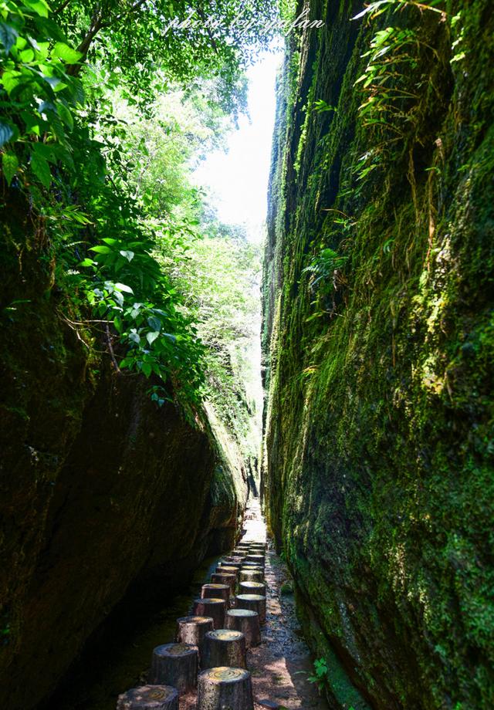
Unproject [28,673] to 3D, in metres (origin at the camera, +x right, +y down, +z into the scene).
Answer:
(-1.68, 2.44, 3.12)

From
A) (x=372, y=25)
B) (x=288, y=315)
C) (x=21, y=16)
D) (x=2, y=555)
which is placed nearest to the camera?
(x=21, y=16)

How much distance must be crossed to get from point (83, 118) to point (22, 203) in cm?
225

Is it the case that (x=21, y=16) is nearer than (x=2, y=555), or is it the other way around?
(x=21, y=16)

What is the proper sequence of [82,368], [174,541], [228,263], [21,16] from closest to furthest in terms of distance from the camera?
[21,16], [82,368], [174,541], [228,263]

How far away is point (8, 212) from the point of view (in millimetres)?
2248

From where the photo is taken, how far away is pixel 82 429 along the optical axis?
340 cm

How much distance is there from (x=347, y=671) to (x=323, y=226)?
5017mm

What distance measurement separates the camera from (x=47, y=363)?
2.48 metres

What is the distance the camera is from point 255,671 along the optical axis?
4.99m

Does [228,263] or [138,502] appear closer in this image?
[138,502]

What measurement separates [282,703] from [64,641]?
229cm

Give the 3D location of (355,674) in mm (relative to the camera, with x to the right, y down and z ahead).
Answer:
(781, 2298, 2930)

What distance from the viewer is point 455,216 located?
1.95 m

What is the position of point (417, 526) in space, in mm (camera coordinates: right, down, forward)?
(819, 826, 1958)

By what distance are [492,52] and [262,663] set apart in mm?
6361

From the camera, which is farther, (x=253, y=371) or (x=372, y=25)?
(x=253, y=371)

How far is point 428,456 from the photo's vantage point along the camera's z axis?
1.95 meters

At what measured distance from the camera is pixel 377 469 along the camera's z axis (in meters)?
2.51

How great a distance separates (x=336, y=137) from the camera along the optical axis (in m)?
5.33

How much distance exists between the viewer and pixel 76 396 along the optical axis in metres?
2.82

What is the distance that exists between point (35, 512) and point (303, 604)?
4278 millimetres

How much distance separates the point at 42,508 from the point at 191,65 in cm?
767
